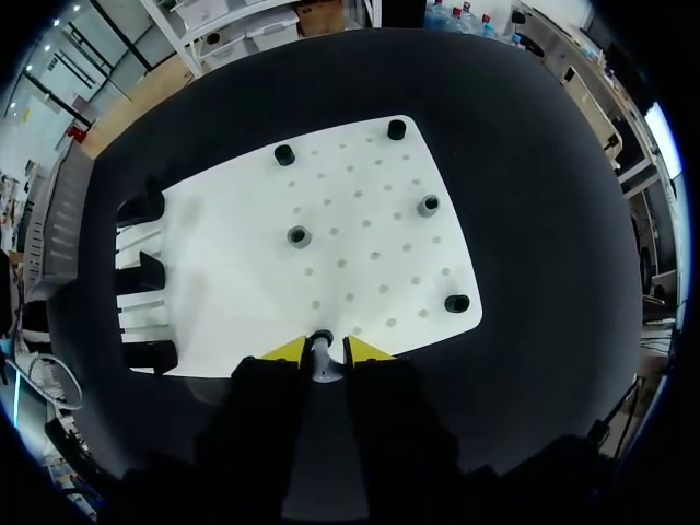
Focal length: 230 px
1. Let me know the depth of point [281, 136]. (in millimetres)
163 mm from the camera.
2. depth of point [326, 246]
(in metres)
Depth: 0.136 m.
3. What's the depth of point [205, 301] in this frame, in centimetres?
Maybe 13.8 cm.
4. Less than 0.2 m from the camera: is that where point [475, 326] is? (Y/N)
Y
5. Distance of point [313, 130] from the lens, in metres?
Maybe 0.161 m.
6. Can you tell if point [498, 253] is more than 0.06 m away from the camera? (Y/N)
Y
